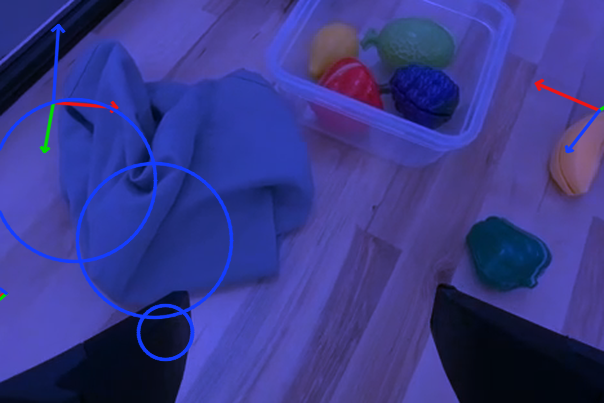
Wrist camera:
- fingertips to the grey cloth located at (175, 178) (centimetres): 18.6
